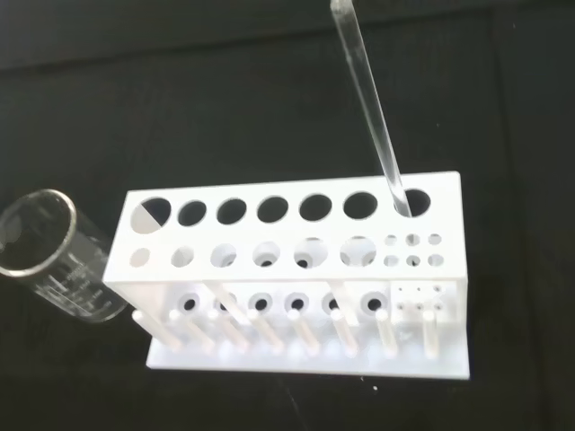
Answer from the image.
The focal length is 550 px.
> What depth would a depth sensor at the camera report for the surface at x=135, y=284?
14.0 inches
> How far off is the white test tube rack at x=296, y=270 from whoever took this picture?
12.8 inches
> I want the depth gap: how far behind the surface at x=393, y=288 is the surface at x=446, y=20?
5.9 inches
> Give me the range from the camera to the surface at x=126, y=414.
15.8 inches
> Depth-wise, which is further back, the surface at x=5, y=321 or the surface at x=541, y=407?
the surface at x=5, y=321
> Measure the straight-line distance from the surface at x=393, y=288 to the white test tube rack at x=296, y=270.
3.5 inches
